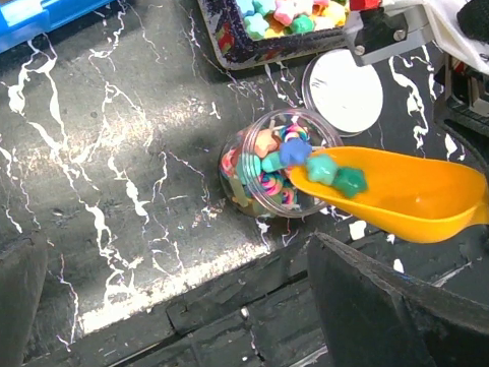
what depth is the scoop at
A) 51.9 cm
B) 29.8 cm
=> B)
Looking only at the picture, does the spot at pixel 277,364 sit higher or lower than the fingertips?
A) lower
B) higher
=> A)
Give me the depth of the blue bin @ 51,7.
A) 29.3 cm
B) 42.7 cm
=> A)
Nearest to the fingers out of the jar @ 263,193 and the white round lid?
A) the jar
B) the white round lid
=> A)
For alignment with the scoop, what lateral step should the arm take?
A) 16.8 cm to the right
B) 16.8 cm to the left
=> A)
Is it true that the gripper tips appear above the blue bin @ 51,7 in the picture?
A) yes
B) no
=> B)
